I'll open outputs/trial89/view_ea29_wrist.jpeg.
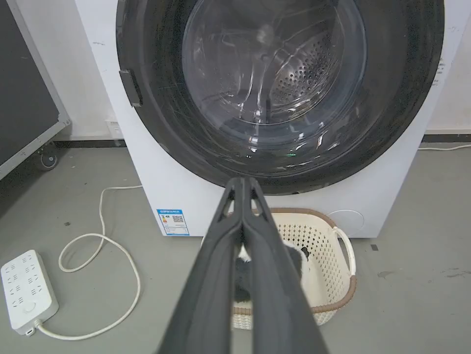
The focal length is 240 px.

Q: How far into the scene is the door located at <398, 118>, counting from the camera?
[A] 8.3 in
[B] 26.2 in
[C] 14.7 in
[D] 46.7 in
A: C
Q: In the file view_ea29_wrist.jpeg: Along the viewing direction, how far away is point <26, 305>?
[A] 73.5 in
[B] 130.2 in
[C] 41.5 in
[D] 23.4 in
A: D
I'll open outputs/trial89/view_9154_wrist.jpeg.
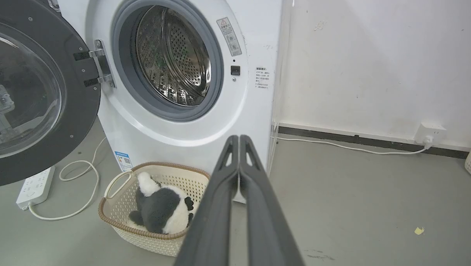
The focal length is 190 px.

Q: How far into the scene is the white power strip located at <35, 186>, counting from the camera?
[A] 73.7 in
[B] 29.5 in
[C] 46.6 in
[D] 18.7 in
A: B
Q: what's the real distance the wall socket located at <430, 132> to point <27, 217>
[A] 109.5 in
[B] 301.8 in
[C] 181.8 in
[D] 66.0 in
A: D
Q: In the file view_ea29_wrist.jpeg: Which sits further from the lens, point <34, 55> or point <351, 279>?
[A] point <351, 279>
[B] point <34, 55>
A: B
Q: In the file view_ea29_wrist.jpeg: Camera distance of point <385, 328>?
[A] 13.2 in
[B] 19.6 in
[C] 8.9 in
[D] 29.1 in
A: B
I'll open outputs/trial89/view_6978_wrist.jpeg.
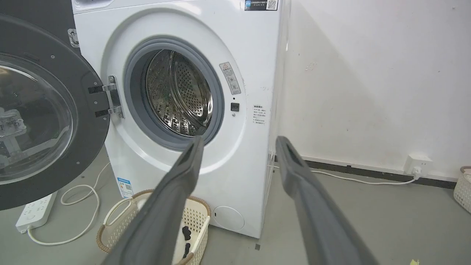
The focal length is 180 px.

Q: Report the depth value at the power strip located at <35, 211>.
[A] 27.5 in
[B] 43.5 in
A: A
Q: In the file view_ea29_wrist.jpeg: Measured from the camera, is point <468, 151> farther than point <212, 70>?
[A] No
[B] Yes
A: B
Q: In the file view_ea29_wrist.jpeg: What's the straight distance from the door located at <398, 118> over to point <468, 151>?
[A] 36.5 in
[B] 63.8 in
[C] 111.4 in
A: A
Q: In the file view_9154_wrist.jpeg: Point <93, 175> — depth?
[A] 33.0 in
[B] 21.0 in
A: A
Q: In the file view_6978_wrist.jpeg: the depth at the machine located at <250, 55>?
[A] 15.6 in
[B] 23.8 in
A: A
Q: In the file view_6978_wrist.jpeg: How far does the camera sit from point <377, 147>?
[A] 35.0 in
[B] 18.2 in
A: A
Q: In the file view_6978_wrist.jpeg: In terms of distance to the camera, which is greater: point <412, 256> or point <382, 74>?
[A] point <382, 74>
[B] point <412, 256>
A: A
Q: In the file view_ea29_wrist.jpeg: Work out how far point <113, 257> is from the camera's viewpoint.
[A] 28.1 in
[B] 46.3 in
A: A
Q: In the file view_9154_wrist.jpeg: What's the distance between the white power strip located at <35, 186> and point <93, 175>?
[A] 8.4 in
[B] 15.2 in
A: A
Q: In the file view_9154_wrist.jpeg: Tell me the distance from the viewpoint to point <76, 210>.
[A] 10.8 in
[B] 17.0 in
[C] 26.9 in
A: C
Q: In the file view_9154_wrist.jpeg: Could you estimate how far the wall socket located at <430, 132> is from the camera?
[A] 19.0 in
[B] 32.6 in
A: B
